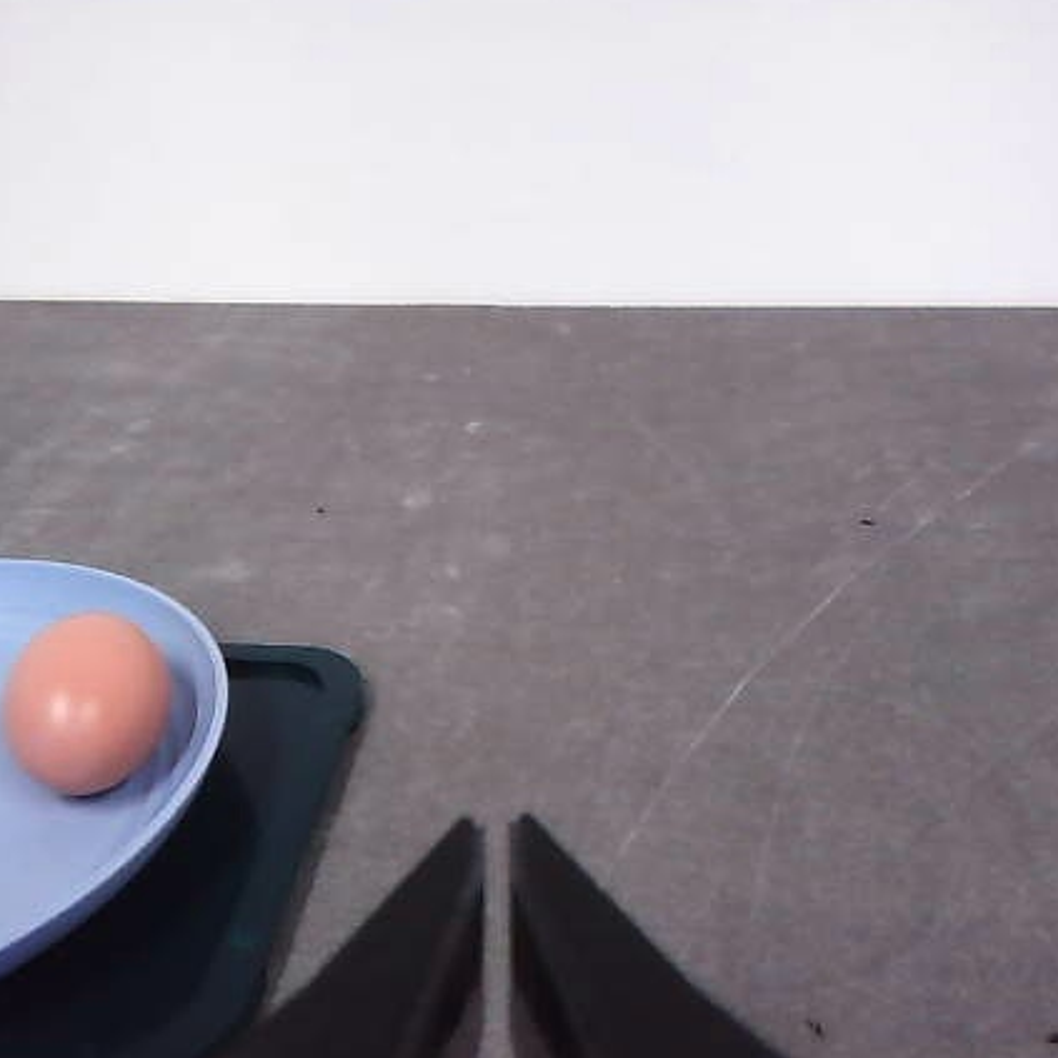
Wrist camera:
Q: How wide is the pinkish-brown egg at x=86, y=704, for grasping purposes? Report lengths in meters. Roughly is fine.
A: 0.05 meters.
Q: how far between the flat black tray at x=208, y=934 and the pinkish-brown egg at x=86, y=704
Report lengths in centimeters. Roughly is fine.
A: 7 centimeters.
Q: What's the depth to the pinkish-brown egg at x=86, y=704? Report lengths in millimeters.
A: 293 millimeters.
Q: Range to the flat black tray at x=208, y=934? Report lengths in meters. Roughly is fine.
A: 0.28 meters.
